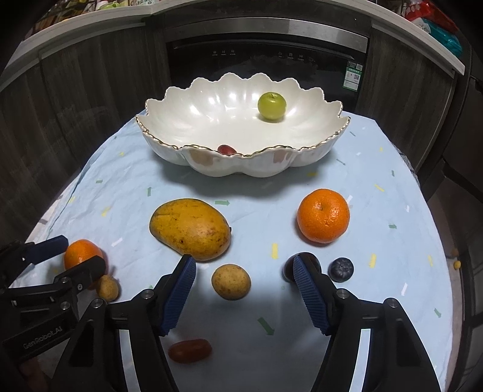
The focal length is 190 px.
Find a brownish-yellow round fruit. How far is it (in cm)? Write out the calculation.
Location: (230, 281)
Edges: (216, 268), (245, 295)
Size in pixels = sqrt((245 - 216)**2 + (295 - 268)**2) = 40 px
Physical size ~ 2.7 cm
Distance from the camera = focal length * physical size / size in pixels = 190 * 2.7 / 40 = 12.8 cm
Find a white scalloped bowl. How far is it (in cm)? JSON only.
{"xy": [185, 127], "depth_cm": 26.6}
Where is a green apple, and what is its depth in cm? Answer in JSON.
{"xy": [272, 105], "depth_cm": 25.5}
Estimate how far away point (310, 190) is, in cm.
19.6
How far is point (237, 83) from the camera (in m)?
0.30
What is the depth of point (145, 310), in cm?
6.3
